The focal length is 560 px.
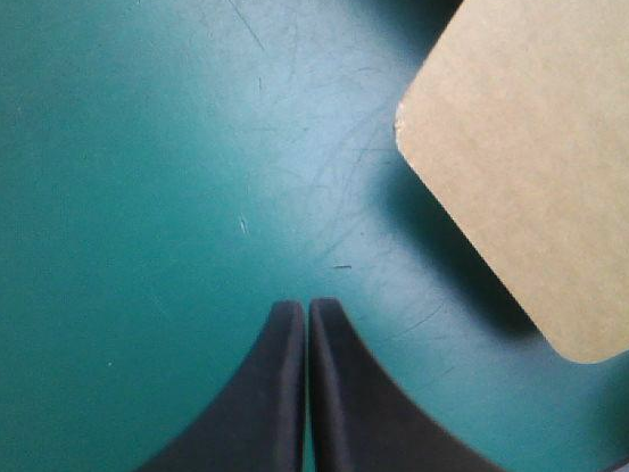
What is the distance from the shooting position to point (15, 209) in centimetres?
27.7

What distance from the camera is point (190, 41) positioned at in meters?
0.278

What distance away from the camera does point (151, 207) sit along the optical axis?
273 mm

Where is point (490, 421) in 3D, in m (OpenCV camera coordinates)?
(0.078, 0.081, 0.259)

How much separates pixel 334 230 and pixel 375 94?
0.228 feet

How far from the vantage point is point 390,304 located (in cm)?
26.5

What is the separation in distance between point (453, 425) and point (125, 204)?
18.4cm

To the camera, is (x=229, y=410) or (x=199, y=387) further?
(x=199, y=387)

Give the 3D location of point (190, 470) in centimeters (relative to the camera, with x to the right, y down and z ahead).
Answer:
(-1.4, 2.6, 6.4)

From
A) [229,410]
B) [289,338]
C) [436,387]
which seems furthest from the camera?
[436,387]

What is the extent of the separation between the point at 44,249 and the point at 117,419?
0.088 meters

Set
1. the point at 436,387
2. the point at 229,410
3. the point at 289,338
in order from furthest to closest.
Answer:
1. the point at 436,387
2. the point at 289,338
3. the point at 229,410

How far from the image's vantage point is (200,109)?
0.275 m

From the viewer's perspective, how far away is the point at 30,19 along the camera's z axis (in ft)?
0.928

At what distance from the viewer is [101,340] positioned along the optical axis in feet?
0.886

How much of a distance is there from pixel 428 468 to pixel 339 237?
20.5cm

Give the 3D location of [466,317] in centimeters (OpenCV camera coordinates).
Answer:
(6.9, 3.7, 26.3)

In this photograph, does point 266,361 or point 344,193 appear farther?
point 344,193

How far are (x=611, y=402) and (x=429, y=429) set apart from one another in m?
0.222

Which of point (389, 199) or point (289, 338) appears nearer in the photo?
point (289, 338)

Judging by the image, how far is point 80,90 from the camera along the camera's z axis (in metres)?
0.279

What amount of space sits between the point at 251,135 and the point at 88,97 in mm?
86

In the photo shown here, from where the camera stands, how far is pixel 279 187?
0.889ft
